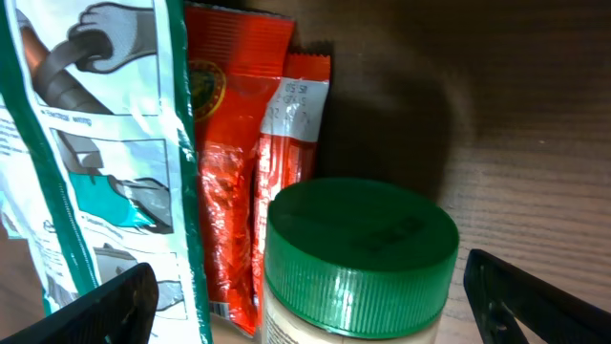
### Before grasping the packet seen at 98,151, what lateral and vertical alignment move is needed?
a: right by 8 centimetres, down by 3 centimetres
b: left by 8 centimetres, down by 3 centimetres
c: right by 8 centimetres, up by 3 centimetres
d: left by 8 centimetres, up by 3 centimetres
d: left by 8 centimetres, up by 3 centimetres

### What is the remaining forward travel for the fingers to reach the packet seen at 98,151?
a: 7 centimetres
b: 4 centimetres
c: 2 centimetres
b: 4 centimetres

### Does aligning the hand with the green lid involve moving right?
a: Yes
b: No
a: Yes

